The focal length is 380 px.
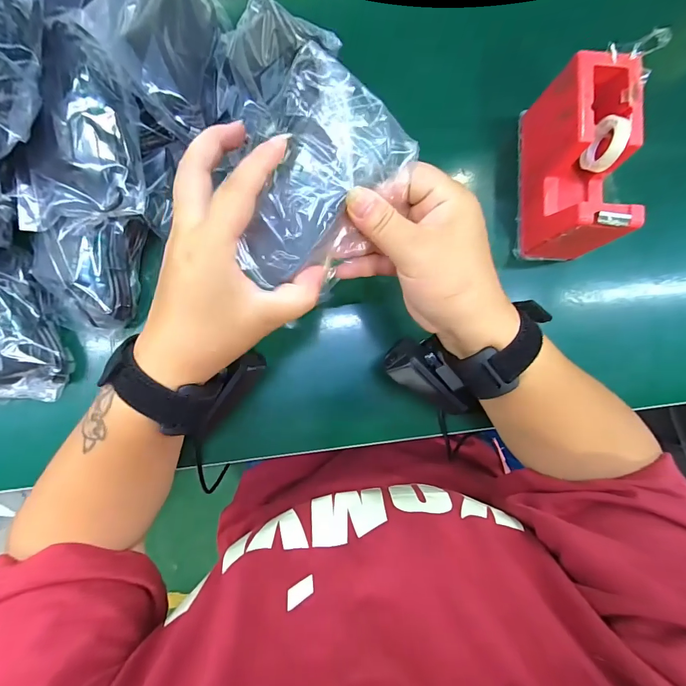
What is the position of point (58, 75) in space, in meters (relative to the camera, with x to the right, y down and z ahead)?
(-0.186, -0.175, 0.247)

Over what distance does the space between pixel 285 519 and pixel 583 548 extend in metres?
0.184

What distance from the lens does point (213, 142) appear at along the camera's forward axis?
0.672ft

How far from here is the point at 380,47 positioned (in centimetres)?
35.0

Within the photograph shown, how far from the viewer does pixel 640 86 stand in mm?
268

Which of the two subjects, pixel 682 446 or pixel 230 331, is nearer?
pixel 230 331

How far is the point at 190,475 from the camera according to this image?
985mm

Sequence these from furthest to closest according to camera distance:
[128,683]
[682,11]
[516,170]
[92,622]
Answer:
[682,11] → [516,170] → [92,622] → [128,683]

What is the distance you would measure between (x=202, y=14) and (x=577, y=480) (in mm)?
420

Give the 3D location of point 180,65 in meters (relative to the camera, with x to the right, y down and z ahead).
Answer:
(-0.113, -0.192, 0.262)

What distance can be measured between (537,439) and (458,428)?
6.3cm

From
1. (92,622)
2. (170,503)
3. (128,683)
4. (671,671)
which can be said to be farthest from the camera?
(170,503)

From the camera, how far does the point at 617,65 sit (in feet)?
0.892

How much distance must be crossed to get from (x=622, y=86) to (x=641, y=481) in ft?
0.904

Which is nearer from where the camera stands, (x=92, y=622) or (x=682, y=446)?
(x=92, y=622)

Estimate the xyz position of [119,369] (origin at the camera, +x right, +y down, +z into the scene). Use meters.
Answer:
(-0.124, 0.015, 0.209)

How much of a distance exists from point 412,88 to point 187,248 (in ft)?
0.956

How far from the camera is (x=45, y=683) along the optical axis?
17.3 centimetres

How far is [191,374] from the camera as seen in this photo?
20.9 cm

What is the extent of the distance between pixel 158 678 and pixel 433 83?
0.468 meters

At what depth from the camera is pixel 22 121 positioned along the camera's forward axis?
0.232m

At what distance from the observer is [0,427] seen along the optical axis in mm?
301

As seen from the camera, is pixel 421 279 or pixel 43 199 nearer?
pixel 421 279
